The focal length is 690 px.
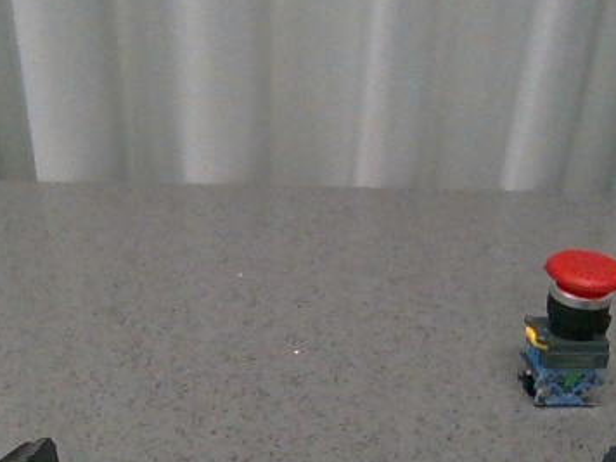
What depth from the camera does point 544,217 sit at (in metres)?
0.62

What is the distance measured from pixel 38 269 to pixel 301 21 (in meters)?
0.32

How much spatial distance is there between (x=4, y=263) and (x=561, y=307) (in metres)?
0.38

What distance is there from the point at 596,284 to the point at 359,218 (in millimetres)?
288

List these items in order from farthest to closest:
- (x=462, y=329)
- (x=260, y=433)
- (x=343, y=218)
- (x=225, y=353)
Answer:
1. (x=343, y=218)
2. (x=462, y=329)
3. (x=225, y=353)
4. (x=260, y=433)

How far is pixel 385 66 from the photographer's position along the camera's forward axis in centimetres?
63.7

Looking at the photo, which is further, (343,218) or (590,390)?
(343,218)

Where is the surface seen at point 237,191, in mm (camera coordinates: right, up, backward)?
(-67, 37, -661)

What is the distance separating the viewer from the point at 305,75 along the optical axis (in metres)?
0.65

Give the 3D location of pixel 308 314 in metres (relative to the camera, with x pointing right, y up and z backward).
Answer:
(0.000, -0.054, -0.445)

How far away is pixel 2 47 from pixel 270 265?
0.35 metres

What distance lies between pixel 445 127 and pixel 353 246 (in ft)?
0.64

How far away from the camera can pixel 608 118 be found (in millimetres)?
680

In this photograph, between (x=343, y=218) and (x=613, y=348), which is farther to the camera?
(x=343, y=218)

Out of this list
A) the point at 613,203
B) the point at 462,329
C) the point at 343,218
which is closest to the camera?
the point at 462,329

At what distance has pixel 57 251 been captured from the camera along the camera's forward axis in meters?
0.52

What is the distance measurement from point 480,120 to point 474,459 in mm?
413

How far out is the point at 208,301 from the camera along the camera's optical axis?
45.5cm

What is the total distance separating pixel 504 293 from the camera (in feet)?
1.58

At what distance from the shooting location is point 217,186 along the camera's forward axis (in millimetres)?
669

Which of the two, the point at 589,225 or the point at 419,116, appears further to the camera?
the point at 419,116

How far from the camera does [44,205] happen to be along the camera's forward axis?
0.61 metres

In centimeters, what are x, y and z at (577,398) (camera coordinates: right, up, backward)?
(14.1, -8.9, -36.3)
